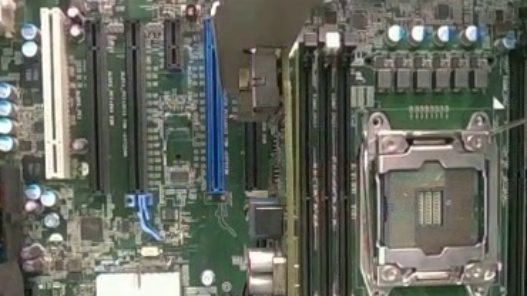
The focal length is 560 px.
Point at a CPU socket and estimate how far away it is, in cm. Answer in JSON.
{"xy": [428, 191], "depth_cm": 30.6}
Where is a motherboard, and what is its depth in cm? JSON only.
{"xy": [440, 236], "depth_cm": 30.7}
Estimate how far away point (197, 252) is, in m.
0.311
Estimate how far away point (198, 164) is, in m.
0.309
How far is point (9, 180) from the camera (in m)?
0.317
